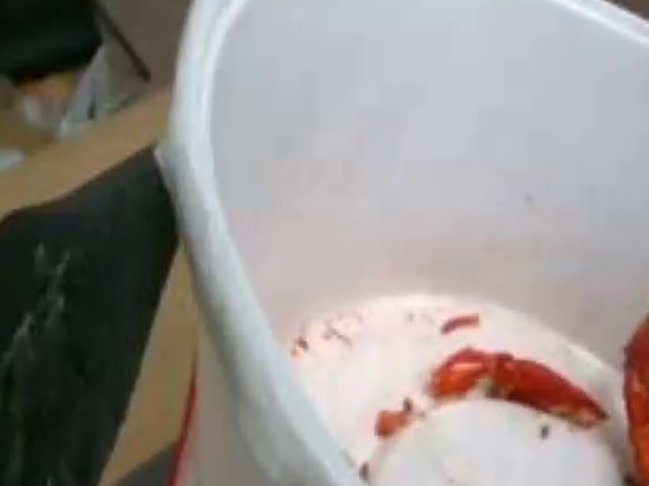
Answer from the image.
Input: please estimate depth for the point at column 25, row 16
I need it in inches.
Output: About 77.7in from the camera.
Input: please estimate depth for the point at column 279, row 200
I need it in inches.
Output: About 7.7in from the camera.
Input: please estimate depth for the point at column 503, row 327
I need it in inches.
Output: About 9.2in from the camera.
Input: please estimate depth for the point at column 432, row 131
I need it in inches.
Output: About 8.5in from the camera.
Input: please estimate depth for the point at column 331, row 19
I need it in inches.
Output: About 7.4in from the camera.
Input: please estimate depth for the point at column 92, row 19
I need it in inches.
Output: About 77.3in from the camera.
